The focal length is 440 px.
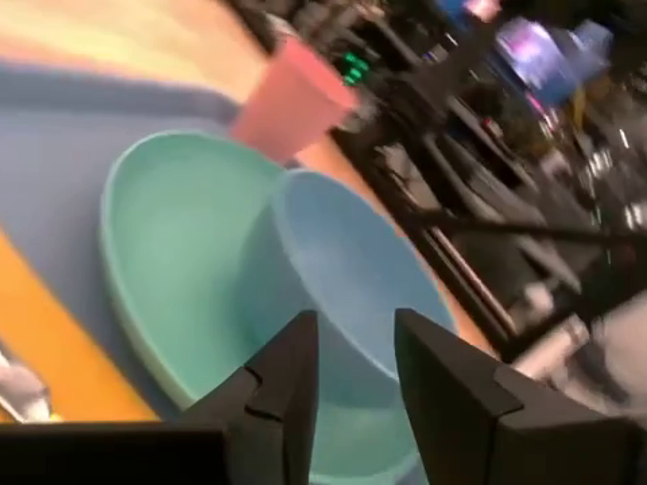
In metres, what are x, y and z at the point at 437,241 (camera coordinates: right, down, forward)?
(0.166, -0.001, 0.644)

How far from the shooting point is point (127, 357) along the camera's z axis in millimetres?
192

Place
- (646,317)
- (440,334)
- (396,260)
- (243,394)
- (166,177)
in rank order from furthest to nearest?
(646,317) → (396,260) → (166,177) → (440,334) → (243,394)

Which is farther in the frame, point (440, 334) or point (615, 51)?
point (615, 51)

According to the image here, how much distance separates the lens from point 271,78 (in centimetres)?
35.1

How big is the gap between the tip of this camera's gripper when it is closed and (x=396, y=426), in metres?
0.17

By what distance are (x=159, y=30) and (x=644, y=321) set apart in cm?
318.8

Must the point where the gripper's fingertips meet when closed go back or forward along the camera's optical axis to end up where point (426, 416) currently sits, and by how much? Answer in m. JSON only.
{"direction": "back", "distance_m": 0.025}

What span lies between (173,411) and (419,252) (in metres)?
0.48

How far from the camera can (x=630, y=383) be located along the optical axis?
2699 mm

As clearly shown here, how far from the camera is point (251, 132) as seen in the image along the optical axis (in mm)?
368

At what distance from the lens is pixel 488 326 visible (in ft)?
1.92

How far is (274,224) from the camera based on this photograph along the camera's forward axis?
0.738 feet

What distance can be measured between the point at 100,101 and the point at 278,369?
0.29m

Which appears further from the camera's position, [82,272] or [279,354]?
[82,272]

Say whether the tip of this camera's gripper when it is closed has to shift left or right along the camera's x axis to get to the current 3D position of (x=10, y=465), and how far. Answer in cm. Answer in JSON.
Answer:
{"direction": "left", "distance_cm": 3.4}

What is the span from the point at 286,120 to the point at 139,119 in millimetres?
112

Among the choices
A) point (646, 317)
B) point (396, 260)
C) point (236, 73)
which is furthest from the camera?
point (646, 317)

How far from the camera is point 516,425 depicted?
2.19 inches

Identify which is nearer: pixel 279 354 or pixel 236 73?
pixel 279 354

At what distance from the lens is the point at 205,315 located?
0.782 feet

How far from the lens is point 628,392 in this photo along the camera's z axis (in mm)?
2693

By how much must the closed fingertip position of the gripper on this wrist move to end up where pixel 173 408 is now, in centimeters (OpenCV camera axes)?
(-7.5, 5.4, 8.3)

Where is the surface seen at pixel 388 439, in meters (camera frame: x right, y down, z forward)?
(0.036, 0.108, 0.238)

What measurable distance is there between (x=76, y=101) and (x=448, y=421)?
0.29 metres

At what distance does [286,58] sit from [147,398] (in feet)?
0.88

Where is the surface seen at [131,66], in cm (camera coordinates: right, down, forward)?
(-16.7, -15.3, 37.4)
